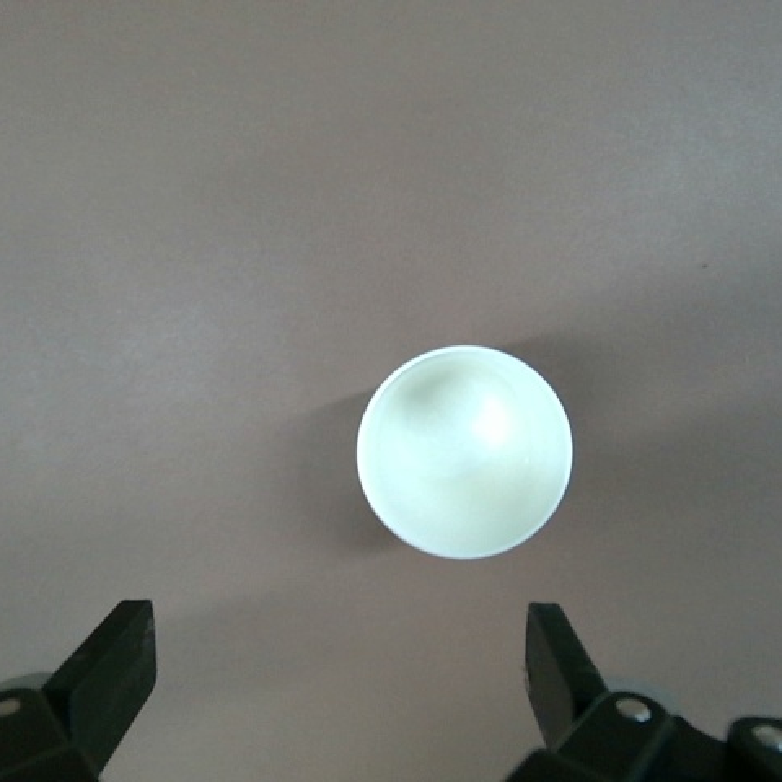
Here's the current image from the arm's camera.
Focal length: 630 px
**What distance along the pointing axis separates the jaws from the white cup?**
Looks like 14.5 centimeters.

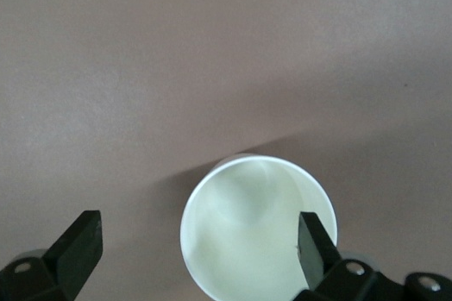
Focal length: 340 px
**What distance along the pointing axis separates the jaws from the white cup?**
Looks like 7.7 centimeters.

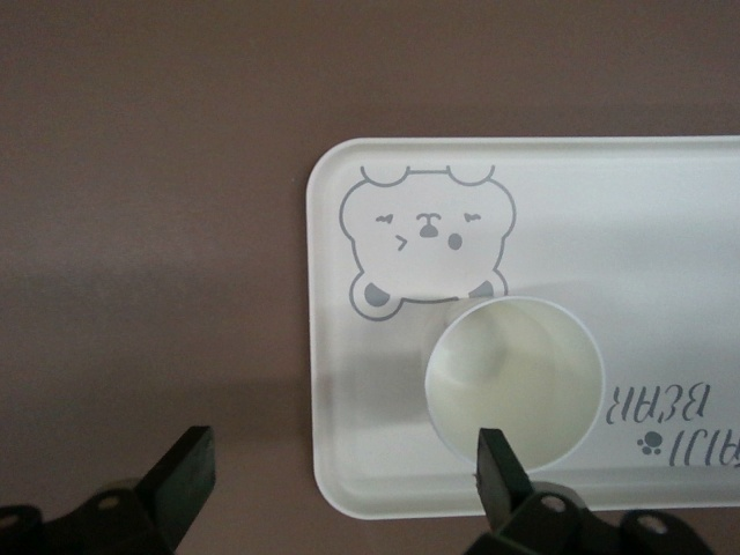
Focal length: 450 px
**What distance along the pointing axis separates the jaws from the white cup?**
Looks like 10.6 centimeters.

